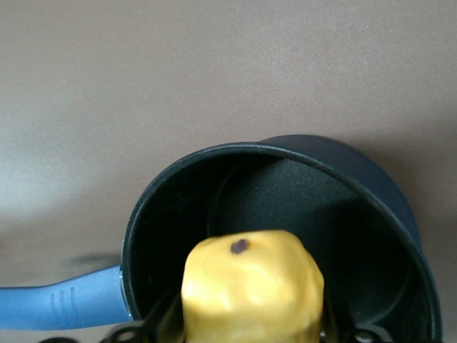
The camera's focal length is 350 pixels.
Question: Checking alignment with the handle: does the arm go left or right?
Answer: Left.

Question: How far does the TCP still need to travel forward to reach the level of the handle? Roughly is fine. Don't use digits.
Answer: Nine centimetres.

